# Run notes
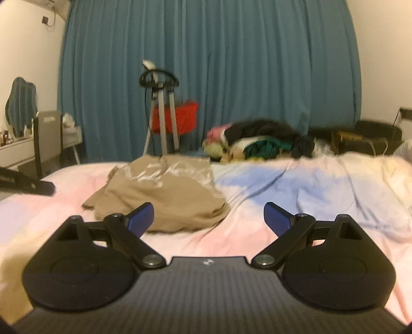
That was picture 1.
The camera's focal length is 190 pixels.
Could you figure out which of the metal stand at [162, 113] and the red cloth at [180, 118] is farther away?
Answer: the red cloth
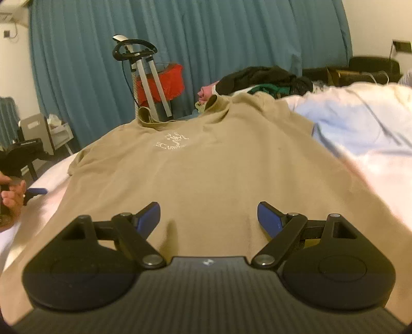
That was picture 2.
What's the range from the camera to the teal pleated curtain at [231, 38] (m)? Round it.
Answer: 1.2 m
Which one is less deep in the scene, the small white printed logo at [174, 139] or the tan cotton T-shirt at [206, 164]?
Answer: the tan cotton T-shirt
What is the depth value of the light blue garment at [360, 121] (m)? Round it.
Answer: 0.3 m
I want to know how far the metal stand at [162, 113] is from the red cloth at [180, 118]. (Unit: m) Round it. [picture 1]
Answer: 0.2 m
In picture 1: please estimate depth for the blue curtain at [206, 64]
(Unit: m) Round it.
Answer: 1.4 m
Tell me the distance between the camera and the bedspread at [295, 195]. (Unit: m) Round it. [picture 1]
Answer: 0.4 m
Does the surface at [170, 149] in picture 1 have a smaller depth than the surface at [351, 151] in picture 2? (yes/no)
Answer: no
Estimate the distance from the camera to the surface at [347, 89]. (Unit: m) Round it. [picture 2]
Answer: 0.4 m
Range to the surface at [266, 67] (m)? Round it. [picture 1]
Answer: 1.4 m
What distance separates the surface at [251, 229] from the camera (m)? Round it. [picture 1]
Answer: 0.3 m
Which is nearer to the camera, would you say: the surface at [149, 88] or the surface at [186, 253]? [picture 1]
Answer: the surface at [186, 253]
